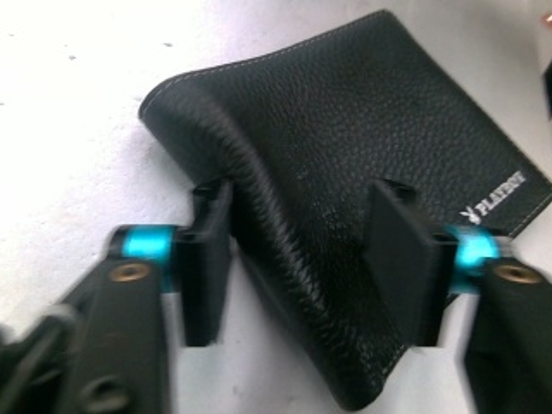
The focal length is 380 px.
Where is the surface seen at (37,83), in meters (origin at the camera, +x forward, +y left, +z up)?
(0.116, 0.075, 0.039)

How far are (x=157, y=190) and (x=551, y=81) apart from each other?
10.30 inches

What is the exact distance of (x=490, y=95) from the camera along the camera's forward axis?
0.171 meters

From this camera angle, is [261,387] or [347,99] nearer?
[261,387]

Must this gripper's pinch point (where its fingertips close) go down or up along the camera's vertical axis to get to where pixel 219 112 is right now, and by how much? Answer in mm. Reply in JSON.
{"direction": "up", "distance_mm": 33}

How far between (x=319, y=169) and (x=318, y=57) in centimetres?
4.8

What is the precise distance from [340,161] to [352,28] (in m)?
0.063

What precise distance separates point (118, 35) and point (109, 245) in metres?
0.094

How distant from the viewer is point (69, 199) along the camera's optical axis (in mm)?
103

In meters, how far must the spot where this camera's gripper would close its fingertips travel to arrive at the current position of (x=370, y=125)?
0.041

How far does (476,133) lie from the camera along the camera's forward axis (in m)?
0.131

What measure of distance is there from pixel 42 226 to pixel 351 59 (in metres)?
0.109

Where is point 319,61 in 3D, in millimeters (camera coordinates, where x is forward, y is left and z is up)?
(124, -15, 48)

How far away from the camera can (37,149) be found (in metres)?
0.107

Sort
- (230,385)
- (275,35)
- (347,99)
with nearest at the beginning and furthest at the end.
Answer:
(230,385) < (347,99) < (275,35)

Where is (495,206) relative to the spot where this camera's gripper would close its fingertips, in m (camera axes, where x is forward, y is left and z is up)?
(0.007, -0.063, 0.008)

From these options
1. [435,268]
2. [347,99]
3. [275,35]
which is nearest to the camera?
[435,268]

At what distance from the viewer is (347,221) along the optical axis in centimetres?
9.5

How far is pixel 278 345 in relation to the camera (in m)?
0.100

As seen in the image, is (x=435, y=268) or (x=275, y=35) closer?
(x=435, y=268)

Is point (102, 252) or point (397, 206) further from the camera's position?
point (102, 252)

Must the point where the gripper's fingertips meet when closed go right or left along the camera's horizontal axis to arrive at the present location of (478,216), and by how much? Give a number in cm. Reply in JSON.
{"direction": "right", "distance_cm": 5.4}

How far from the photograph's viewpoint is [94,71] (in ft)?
0.404

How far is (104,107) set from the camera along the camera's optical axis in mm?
118

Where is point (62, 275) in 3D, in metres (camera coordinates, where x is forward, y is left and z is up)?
(0.094, 0.055, -0.017)

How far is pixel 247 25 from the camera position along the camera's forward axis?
0.152 metres

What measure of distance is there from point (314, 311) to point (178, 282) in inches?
1.29
